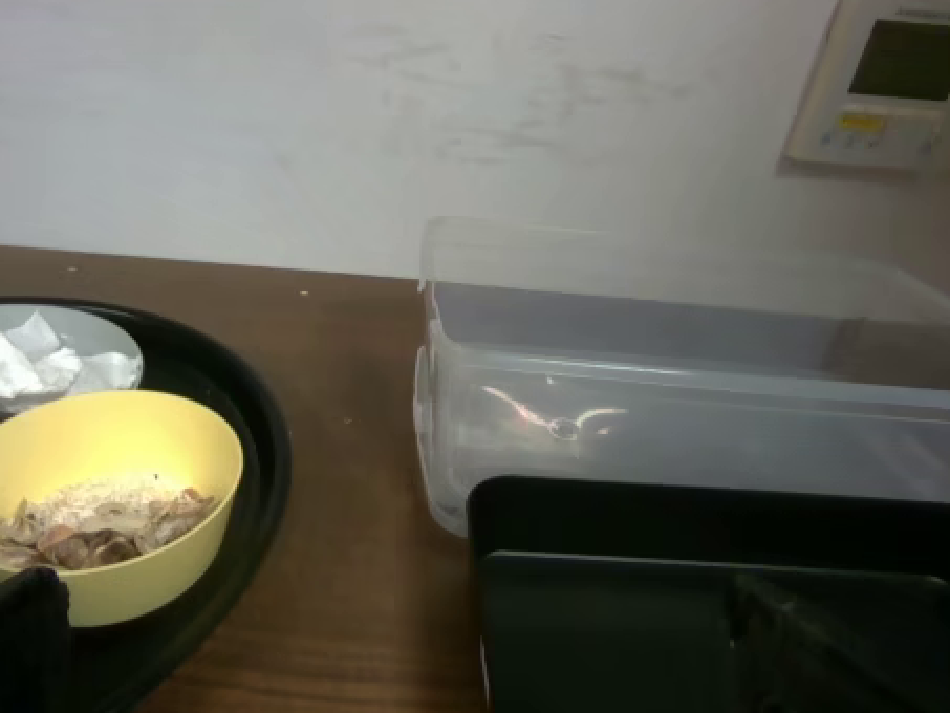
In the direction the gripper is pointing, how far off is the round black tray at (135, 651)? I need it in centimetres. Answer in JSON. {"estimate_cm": 12.4}
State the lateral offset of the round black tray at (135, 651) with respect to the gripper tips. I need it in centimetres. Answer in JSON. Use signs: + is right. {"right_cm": -10.1}
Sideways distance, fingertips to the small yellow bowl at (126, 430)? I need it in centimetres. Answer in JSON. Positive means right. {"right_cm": -13.0}
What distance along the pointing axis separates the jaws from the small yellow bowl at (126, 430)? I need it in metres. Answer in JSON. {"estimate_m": 0.216}
